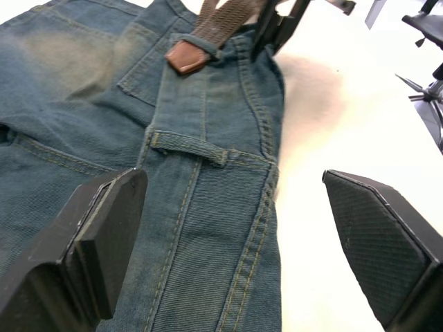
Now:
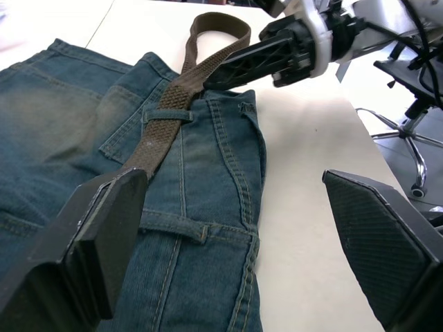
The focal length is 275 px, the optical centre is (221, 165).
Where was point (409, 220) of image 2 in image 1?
on the gripper
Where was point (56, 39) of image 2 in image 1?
out of view
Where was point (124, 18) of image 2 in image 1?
out of view
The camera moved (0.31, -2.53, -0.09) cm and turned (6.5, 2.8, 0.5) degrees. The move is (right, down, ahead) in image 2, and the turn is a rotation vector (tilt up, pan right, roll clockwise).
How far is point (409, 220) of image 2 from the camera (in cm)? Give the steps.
Same point in image 1: it moves with the camera, so can't triangulate
Depth by eye ≈ 6.5 cm
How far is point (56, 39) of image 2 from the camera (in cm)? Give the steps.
Same point in image 1: out of view, so can't triangulate
Depth by eye ≈ 44.0 cm
